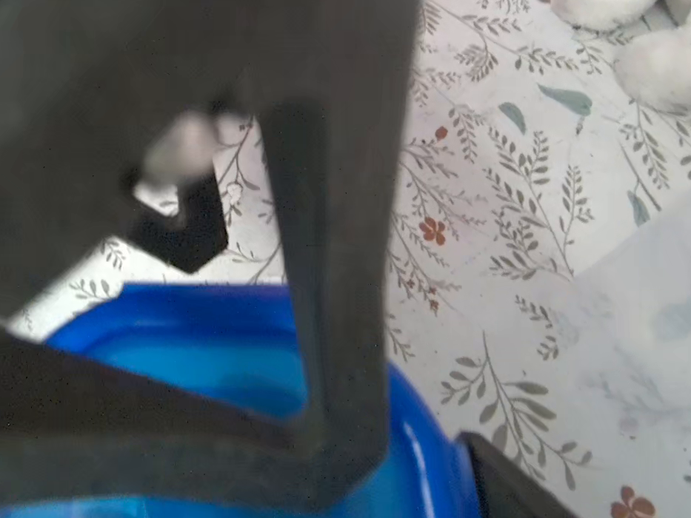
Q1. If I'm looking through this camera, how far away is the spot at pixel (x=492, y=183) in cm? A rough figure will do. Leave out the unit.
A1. 31

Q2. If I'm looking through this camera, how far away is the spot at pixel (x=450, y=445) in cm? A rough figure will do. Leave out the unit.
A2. 10

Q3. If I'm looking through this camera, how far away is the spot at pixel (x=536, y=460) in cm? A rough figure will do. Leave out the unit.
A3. 25

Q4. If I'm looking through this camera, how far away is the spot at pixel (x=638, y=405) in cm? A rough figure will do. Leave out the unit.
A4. 27

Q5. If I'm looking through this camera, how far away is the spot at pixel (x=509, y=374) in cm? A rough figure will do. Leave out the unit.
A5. 26

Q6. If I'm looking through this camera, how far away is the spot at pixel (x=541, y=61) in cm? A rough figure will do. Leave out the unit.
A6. 36

